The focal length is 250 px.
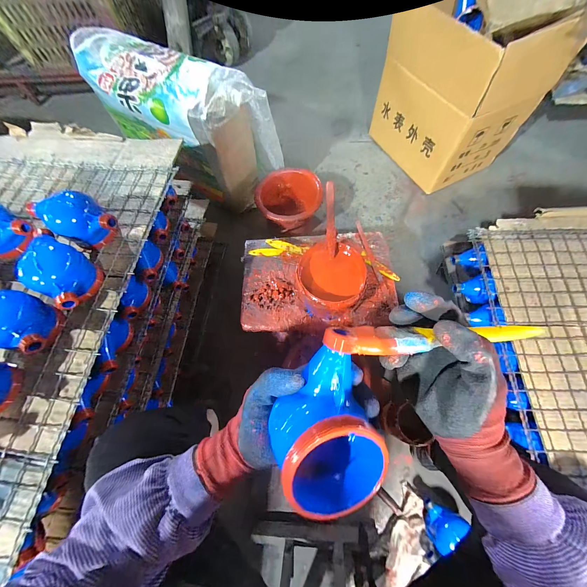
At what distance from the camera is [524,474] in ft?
0.676

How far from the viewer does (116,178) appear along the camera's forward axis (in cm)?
57.5

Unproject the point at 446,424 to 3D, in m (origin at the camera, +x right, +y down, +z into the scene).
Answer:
(0.133, 0.114, 0.221)

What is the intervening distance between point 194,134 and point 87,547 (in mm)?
799

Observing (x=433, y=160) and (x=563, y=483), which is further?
(x=433, y=160)

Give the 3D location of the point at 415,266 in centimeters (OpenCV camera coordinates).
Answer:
(40.7, -9.1, 85.1)

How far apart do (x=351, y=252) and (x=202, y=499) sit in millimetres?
461

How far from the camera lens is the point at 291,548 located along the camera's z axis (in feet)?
1.813

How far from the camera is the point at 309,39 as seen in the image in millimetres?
1474

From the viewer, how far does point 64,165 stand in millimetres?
607

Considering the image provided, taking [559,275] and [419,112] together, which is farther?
[419,112]

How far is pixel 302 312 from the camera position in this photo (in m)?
0.615

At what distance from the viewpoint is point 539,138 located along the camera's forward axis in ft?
3.307

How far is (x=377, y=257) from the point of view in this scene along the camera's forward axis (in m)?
0.669

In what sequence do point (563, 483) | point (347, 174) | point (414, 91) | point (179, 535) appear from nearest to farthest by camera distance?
point (179, 535), point (563, 483), point (414, 91), point (347, 174)

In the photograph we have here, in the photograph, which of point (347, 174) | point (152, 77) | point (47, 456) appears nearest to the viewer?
point (47, 456)

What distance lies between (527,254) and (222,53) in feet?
5.801

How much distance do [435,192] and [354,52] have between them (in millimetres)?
1143

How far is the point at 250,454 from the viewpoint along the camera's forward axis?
0.230 m

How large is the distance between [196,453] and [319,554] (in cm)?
58.7

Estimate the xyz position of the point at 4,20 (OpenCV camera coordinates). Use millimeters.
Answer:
(-1386, -1309, 1221)

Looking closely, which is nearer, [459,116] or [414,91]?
[459,116]

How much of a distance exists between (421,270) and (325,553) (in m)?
0.810
